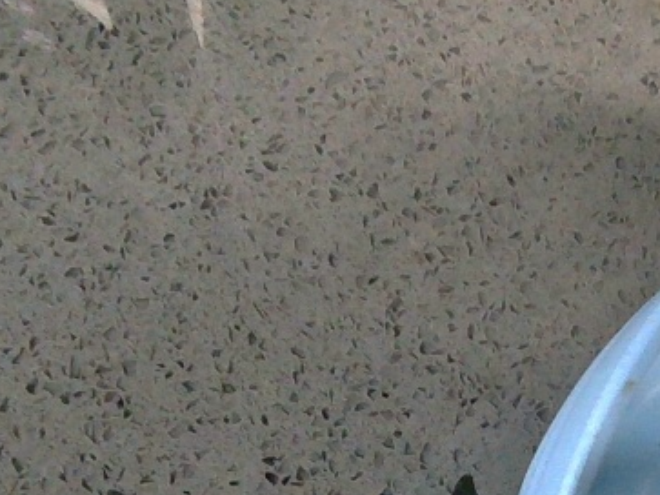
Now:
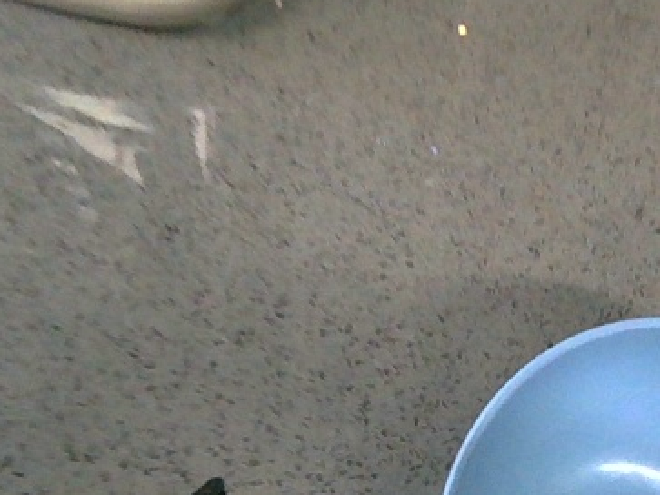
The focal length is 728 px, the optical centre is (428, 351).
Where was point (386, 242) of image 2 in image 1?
[432, 63]
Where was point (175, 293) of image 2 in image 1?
[111, 129]
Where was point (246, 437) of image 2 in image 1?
[216, 351]
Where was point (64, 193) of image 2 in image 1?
out of view
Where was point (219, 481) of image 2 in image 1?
on the gripper
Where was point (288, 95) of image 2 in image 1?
out of view
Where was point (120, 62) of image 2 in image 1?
out of view
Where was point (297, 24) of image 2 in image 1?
out of view
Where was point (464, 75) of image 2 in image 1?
out of view
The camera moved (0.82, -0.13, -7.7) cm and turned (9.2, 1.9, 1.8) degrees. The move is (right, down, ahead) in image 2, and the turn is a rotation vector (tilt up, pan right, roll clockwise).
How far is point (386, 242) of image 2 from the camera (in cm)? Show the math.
Same point in image 1: (432, 63)
Lens distortion: small
With the camera's turn undone = (432, 63) rotated by (-9.2, -1.9, -1.8) degrees = (401, 191)
Parallax in y = 191 - 242 = -51 px
Pixels from centre = 191 - 351 = -160 px
Depth = (focal length * move down - pixels from centre * move ahead) / parallax = (728 * (-0.13) - (-160) * (-7.7)) / (-51) = (-94.64 - 1232) / (-51) = -1326.64 / (-51) = 26.0 cm
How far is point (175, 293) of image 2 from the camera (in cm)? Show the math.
Same point in image 1: (111, 129)
Lens distortion: small
With the camera's turn undone = (111, 129) rotated by (-9.2, -1.9, -1.8) degrees = (88, 260)
Parallax in x = 88 - 175 = -87 px
Pixels from centre = 88 - 428 = -340 px
Depth = (focal length * move right - pixels from centre * move ahead) / parallax = (728 * 0.82 - (-340) * (-7.7)) / (-87) = (596.96 - 2618) / (-87) = -2021.04 / (-87) = 23.2 cm
